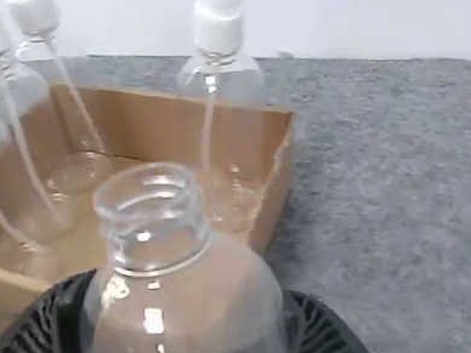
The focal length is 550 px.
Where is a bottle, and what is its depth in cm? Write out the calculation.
Location: (183, 342)
Endpoints: (81, 317), (282, 317)
Size in pixels = 282 - 81 = 201 px
Real size: about 4.2 cm
Distance = focal length * real size / size in pixels = 550 * 4.2 / 201 = 11.5 cm
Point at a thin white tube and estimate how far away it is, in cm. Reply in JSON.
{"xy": [49, 41], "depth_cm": 29.9}
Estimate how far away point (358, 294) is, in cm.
26.4
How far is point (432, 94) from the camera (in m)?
0.383
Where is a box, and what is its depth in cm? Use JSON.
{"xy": [146, 126], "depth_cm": 34.7}
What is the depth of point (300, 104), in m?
0.387
